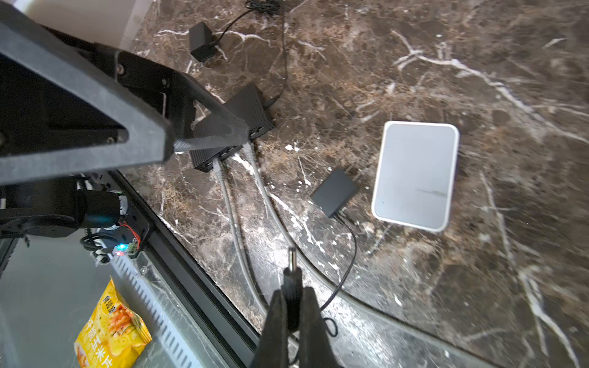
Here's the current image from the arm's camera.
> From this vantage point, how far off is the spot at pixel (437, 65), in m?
0.243 meters from the camera.
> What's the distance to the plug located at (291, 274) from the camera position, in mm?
88 millimeters or so.
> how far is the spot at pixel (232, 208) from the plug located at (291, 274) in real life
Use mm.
approx 247 millimeters
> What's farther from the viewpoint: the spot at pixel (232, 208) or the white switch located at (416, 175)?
It would be the spot at pixel (232, 208).
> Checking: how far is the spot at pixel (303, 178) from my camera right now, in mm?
281 millimeters or so.
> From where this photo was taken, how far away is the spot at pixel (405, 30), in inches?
Maybe 10.3 inches.
